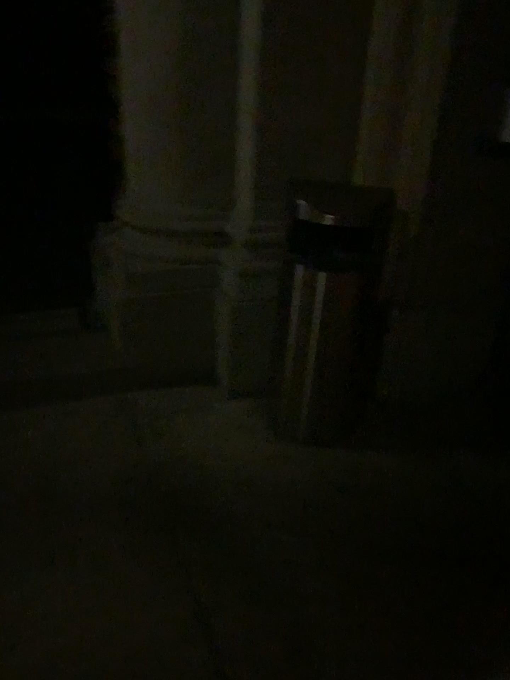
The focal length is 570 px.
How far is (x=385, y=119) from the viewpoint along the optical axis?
7.50 feet

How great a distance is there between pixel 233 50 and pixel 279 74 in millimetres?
203

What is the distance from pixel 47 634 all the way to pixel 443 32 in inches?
93.7

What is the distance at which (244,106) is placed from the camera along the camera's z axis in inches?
89.9

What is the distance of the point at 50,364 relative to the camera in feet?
8.61

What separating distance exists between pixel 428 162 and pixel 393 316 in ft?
2.25

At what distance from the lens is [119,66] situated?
92.5 inches

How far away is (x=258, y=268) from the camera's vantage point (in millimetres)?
2455

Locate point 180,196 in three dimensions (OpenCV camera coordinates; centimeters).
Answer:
(-33, -61, 254)

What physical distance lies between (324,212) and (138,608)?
55.5 inches

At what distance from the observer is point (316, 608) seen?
169 centimetres

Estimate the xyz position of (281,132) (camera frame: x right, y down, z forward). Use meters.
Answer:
(0.12, -0.85, 2.41)

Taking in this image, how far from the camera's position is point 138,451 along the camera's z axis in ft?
7.52

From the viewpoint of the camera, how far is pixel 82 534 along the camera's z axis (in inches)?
74.5

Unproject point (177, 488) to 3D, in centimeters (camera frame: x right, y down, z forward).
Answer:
(-28, 58, 211)

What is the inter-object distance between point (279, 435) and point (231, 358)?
0.45 metres

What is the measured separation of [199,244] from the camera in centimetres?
261

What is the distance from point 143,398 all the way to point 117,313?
0.41 m
